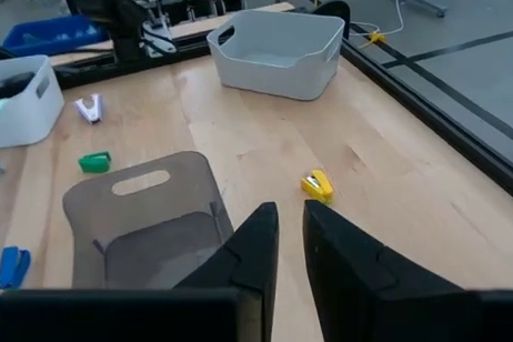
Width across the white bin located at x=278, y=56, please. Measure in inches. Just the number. 7.8
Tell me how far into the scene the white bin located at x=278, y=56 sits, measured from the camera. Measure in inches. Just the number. 26.2
